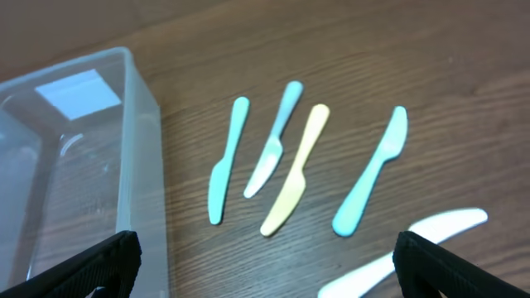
Which side of the gripper, right or left, faces away from the teal knife at pixel (227, 161) in the camera image?
right
If you're looking at the teal knife at pixel (227, 161) in the image and want to look at the white knife at pixel (442, 225) next, which way do you shift your gaze, left or right?
right
Sweeping a sheet leftward across the whole view, which ends up covered last: the yellow knife at pixel (295, 169) or the white knife at pixel (442, 225)?
the yellow knife
